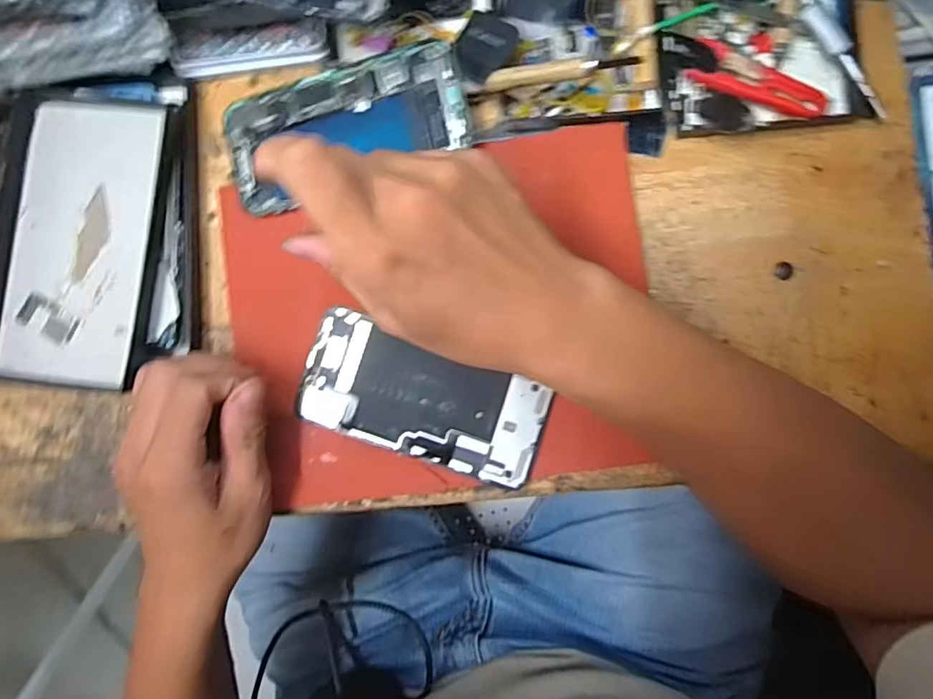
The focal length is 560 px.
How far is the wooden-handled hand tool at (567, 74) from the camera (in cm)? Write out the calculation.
Edges: (484, 83), (640, 59)
True size across the line of sight ≈ 8.7 cm
Size in pixels = sqrt((640 - 484)^2 + (83 - 59)^2) = 158 px
Depth = focal length * true size / size in pixels = 560 * 8.7 / 158 = 30.8 cm
